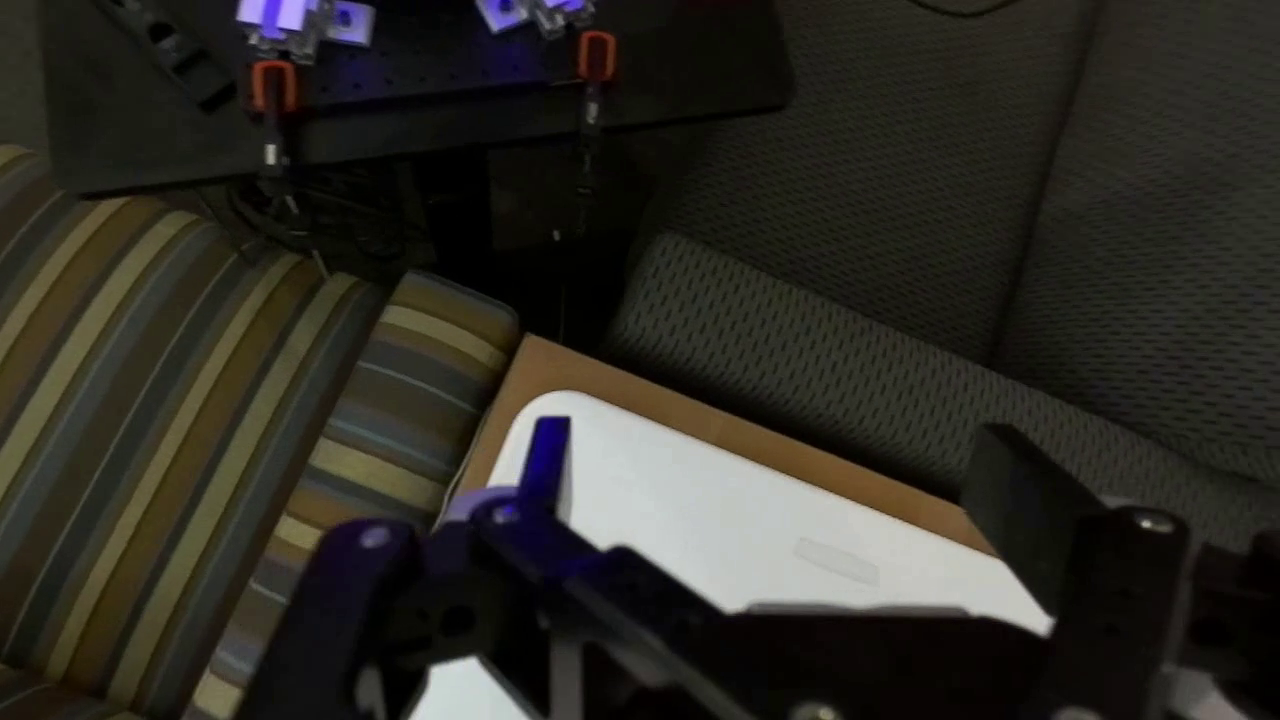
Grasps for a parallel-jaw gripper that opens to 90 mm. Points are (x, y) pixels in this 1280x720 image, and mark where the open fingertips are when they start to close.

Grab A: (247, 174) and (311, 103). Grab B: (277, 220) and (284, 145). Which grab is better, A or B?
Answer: A

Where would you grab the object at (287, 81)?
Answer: [[258, 130], [303, 129]]

